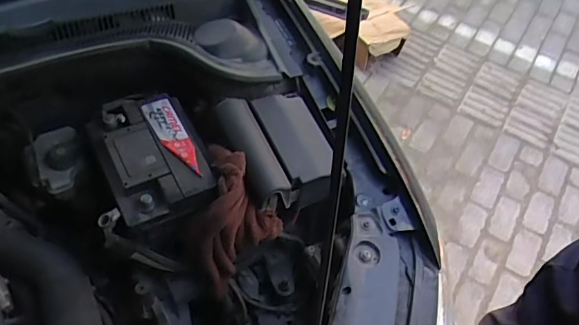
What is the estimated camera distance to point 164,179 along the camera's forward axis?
784 mm

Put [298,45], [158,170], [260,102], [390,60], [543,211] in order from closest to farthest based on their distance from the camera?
[158,170]
[260,102]
[298,45]
[543,211]
[390,60]

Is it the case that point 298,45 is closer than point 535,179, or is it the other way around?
point 298,45

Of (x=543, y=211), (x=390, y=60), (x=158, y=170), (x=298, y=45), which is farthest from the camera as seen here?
(x=390, y=60)

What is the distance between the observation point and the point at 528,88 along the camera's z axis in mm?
2084

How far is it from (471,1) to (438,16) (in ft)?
0.898

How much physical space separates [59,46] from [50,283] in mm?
399

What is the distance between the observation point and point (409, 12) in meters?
2.144

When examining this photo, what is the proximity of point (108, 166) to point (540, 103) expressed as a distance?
1.870m

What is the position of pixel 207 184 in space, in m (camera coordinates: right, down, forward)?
(-0.132, 0.036, 0.778)

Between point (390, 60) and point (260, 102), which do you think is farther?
point (390, 60)

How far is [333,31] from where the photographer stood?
2.002m

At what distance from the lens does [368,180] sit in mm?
872

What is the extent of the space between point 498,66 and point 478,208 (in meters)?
0.746

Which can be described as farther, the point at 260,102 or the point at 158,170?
the point at 260,102

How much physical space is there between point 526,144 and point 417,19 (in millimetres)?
726

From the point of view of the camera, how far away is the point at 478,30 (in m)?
2.263

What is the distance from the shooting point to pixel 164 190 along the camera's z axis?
2.545 ft

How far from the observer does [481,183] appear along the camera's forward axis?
1815 millimetres

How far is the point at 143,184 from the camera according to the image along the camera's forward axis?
778 mm

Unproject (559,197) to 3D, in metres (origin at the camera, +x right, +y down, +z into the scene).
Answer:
(1.003, 0.130, 1.801)

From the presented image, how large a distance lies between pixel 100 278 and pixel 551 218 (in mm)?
1550

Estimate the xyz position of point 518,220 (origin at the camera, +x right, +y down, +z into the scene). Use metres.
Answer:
(0.818, 0.209, 1.729)
